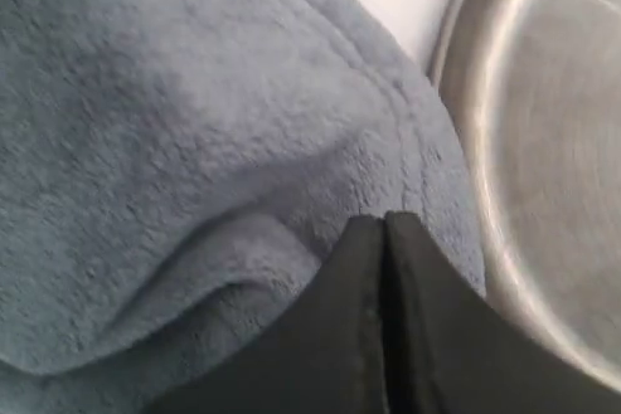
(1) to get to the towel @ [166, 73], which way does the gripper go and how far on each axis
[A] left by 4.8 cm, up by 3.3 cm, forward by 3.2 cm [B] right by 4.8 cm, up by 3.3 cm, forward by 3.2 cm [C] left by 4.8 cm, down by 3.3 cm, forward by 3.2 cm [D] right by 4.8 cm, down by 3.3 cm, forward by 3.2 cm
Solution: [A]
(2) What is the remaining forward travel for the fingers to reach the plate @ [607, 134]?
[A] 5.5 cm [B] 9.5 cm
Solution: [B]
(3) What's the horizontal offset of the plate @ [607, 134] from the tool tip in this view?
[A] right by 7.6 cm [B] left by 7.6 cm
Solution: [A]
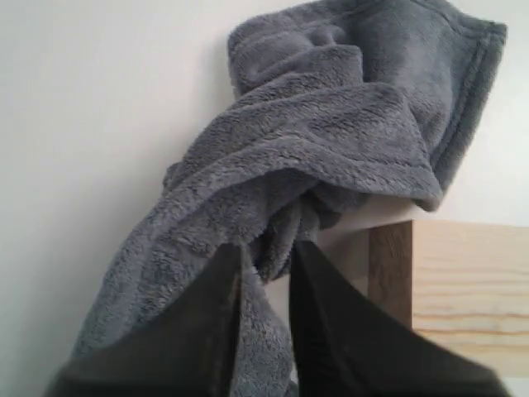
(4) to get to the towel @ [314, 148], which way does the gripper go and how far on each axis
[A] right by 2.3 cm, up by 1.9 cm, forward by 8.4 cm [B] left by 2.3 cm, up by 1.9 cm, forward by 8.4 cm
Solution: [A]
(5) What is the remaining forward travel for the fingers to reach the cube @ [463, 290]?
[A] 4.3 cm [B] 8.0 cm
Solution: [B]
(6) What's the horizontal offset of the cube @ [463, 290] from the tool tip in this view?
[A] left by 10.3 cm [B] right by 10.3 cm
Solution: [B]
